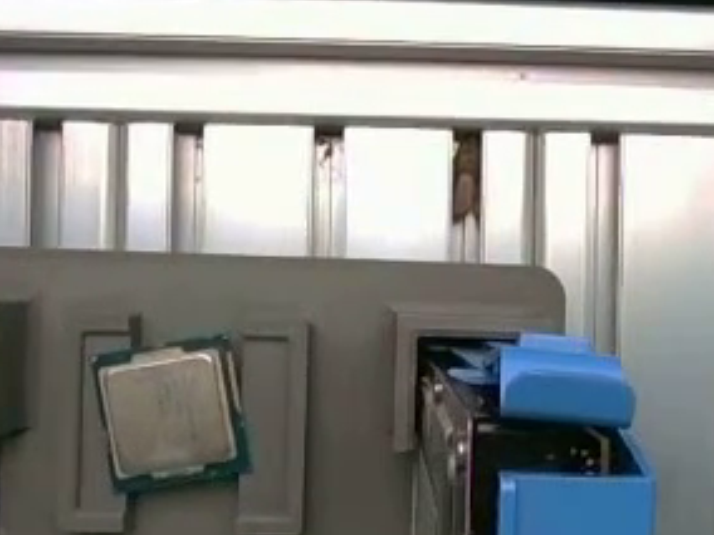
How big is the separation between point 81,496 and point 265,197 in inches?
3.79

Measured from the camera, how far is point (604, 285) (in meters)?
0.28

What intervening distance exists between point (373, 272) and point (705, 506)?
0.12m

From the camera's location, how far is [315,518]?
0.28 m

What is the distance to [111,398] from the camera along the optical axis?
27.0cm

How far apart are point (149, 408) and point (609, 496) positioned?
0.17 meters

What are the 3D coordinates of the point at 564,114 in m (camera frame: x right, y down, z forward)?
(0.060, -0.044, 0.286)

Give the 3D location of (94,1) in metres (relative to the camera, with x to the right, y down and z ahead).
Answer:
(-0.074, -0.076, 0.294)

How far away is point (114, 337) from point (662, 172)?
0.16 m

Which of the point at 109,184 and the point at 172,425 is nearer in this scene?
the point at 172,425

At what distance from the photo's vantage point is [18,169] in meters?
0.29

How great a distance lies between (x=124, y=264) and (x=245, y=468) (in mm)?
65

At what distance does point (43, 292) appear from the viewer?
282 mm

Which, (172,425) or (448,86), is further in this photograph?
(448,86)

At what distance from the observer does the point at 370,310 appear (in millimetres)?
279

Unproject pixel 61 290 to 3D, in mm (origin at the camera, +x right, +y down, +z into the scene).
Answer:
(-80, 6, 282)

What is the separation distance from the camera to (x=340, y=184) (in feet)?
0.95

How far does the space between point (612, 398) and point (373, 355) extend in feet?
0.50

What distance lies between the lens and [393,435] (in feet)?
0.86

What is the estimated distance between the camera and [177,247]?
292 millimetres
